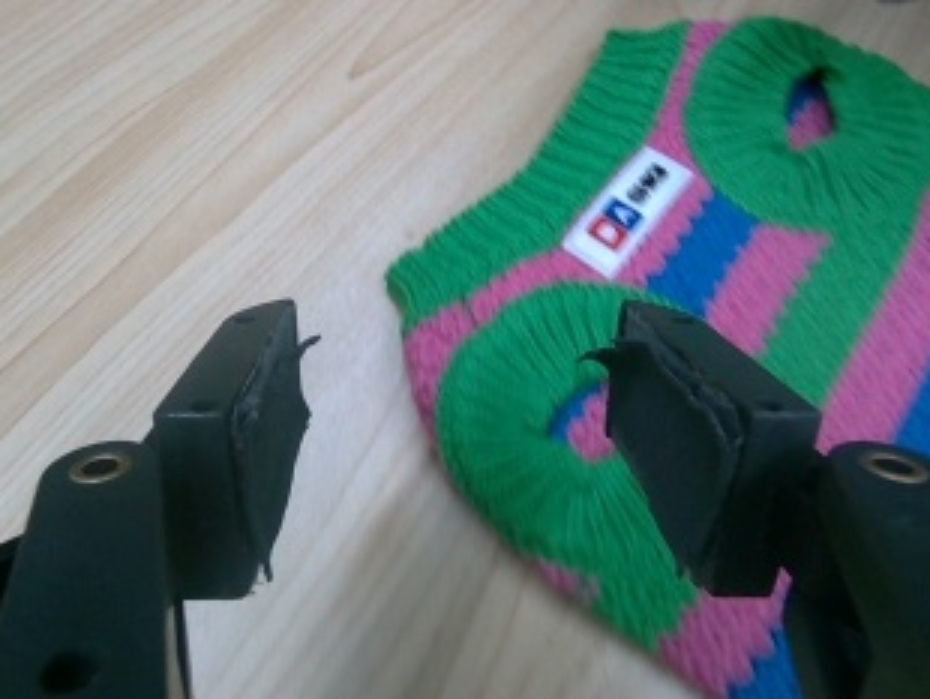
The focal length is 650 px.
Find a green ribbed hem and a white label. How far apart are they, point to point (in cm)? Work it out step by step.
Green ribbed hem: at (514, 223), depth ≈ 16.1 cm
White label: at (604, 241), depth ≈ 15.7 cm
Difference in the image plane ≈ 2.2 cm
Depth difference = 16.1 − 15.7 = 0.4 cm
Distance = √(difference in the image plane² + depth difference²) = √(2.2² + 0.4²) = 2.2 cm
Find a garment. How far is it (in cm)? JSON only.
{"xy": [847, 238], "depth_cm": 15.3}
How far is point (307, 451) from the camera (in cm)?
14.3
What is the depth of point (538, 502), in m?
0.13
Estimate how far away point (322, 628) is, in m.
0.13
